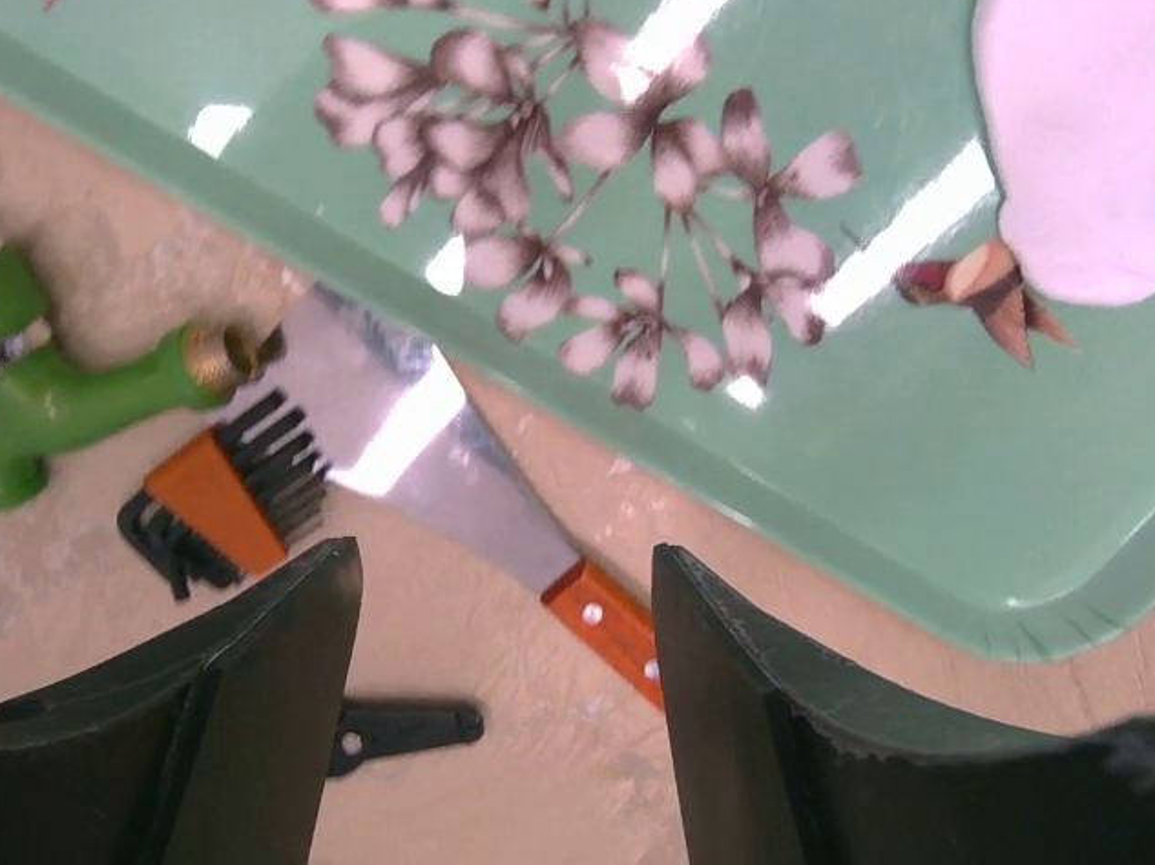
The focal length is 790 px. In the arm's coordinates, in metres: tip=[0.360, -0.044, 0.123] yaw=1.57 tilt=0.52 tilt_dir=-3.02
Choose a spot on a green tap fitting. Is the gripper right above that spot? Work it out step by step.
Green tap fitting: pixel (33, 382)
Going straight down, the gripper lands at: (538, 408)
Error right in the picture ≈ -0.152 m
Error up in the picture ≈ 0.008 m
Picture right, in the arm's axes = (cos(yaw), sin(yaw)) = (cos(1.57), sin(1.57)) = (0.001, 1.000)
Picture up, in the arm's axes = (-sin(yaw), cos(yaw)) = (-1.000, 0.001)
Move = error right * picture right + error up * picture up = -0.152 * (0.001, 1.000) + 0.008 * (-1.000, 0.001) = (-0.008, -0.152) m
New position = tip + move = (0.360, -0.044) + (-0.008, -0.152) = (0.352, -0.196) m
Distance to move = sqrt((-0.008)^2 + (-0.152)^2) = 0.152 m
Lined up (within 0.02 m)? 0.152 >= 0.02, so no
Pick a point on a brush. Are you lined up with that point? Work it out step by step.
Brush: pixel (243, 491)
Going straight down, the gripper lands at: (538, 408)
Error right in the picture ≈ -0.097 m
Error up in the picture ≈ -0.032 m
Picture right, in the arm's axes = (cos(yaw), sin(yaw)) = (cos(1.57), sin(1.57)) = (0.001, 1.000)
Picture up, in the arm's axes = (-sin(yaw), cos(yaw)) = (-1.000, 0.001)
Move = error right * picture right + error up * picture up = -0.097 * (0.001, 1.000) + (-0.032) * (-1.000, 0.001) = (0.032, -0.097) m
New position = tip + move = (0.360, -0.044) + (0.032, -0.097) = (0.392, -0.141) m
Distance to move = sqrt(0.032^2 + (-0.097)^2) = 0.102 m
Lined up (within 0.02 m)? 0.102 >= 0.02, so no
